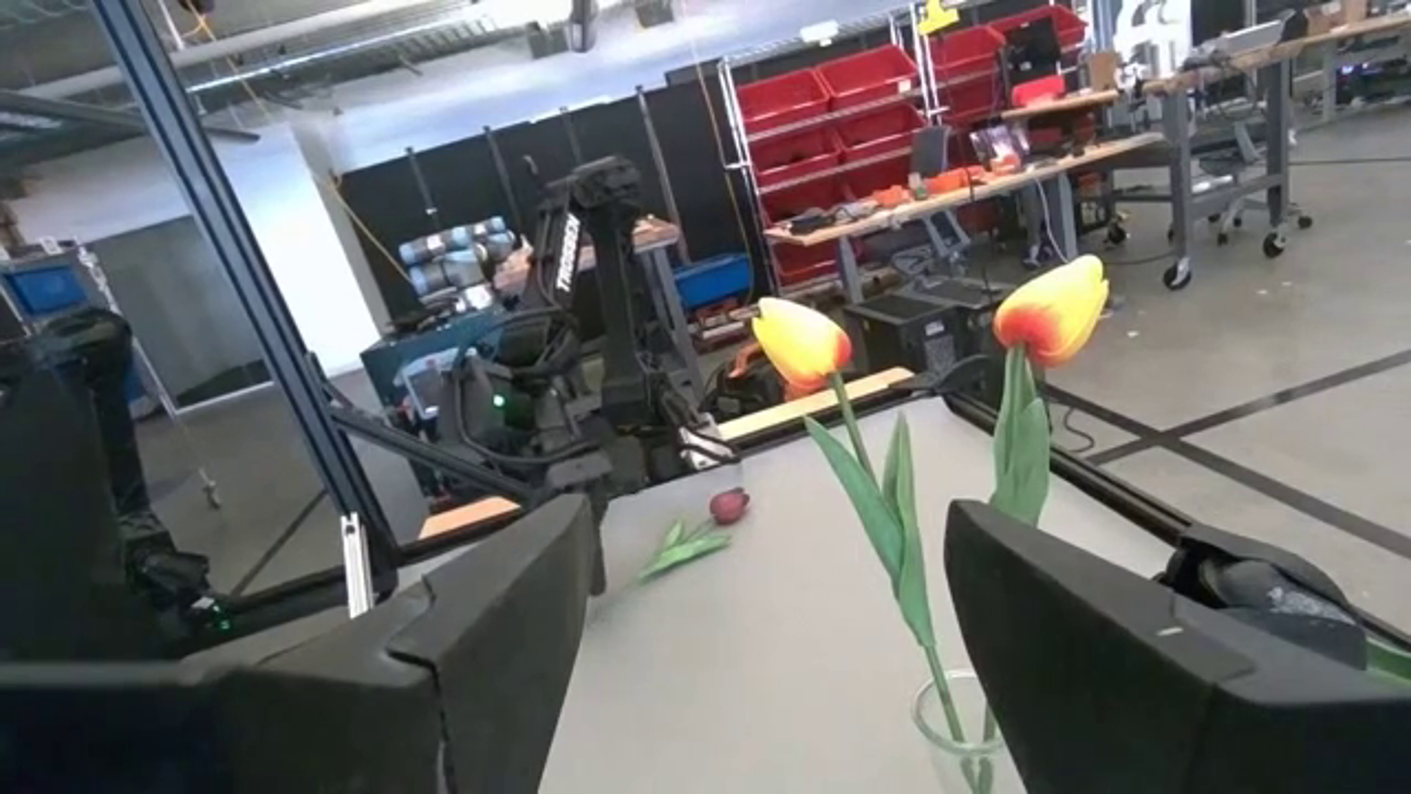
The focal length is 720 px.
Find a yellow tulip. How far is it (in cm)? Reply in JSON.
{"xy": [1046, 320], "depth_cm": 26.1}
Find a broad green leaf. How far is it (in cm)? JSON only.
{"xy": [874, 514], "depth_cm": 31.5}
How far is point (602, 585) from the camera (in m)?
0.723
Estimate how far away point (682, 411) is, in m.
0.869
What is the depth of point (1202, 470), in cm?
203.7
